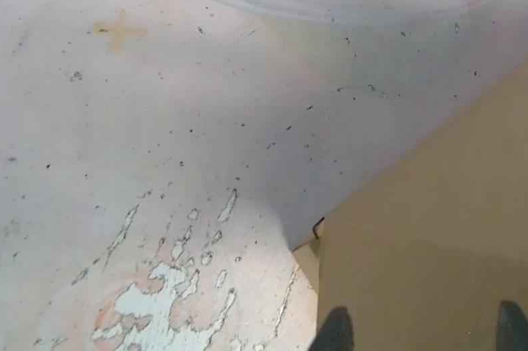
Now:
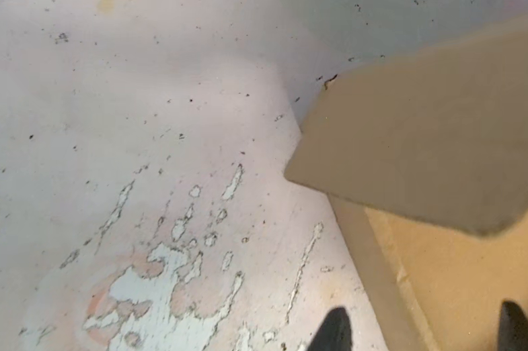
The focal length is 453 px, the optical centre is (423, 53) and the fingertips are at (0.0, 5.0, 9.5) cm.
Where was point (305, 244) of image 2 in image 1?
[294, 263]
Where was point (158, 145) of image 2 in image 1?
[160, 172]
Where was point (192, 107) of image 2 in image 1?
[191, 136]
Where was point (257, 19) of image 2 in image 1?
[252, 54]
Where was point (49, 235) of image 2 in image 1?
[62, 254]
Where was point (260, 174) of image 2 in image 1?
[253, 198]
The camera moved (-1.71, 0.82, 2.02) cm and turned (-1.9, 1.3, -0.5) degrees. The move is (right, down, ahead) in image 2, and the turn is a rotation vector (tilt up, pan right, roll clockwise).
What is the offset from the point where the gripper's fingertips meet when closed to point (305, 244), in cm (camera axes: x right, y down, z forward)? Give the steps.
Same point in image 1: (294, 263)
Lens distortion: small
With the camera's turn undone = (294, 263) rotated by (1.9, -1.3, 0.5) degrees = (283, 245)
Disparity in x = 283 - 305 = -22 px
Pixels from centre = 283 - 423 = -140 px
Depth = (focal length × move right - pixels from centre × move ahead) / disparity = (453 × (-1.71) - (-140) × 2.02) / (-22) = (-774.63 - (-282.8)) / (-22) = -491.83 / (-22) = 22.4 cm
Right of the camera ≈ -5.8 cm
Down from the camera ≈ 8.8 cm
Offset = (right, down, depth) - fingertips = (-5.8, 8.8, 22.4) - (0.0, 5.0, 9.5) = (-5.8, 3.8, 12.9) cm
If I closed now, would that point be between the fingertips? no
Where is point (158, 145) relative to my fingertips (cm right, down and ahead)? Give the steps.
Same point in image 1: (160, 172)
Lens distortion: small
With the camera's turn undone = (160, 172) rotated by (1.9, -1.3, 0.5) degrees = (147, 155)
Disparity in x = 147 - 158 = -11 px
Pixels from centre = 147 - 423 = -276 px
Depth = (focal length × move right - pixels from centre × move ahead) / disparity = (453 × (-1.71) - (-276) × 2.02) / (-11) = (-774.63 - (-557.52)) / (-11) = -217.11 / (-11) = 19.7 cm
Right of the camera ≈ -11.5 cm
Down from the camera ≈ 3.7 cm
Offset = (right, down, depth) - fingertips = (-11.5, 3.7, 19.7) - (0.0, 5.0, 9.5) = (-11.5, -1.3, 10.2) cm
If I closed now, would that point be between the fingertips? no
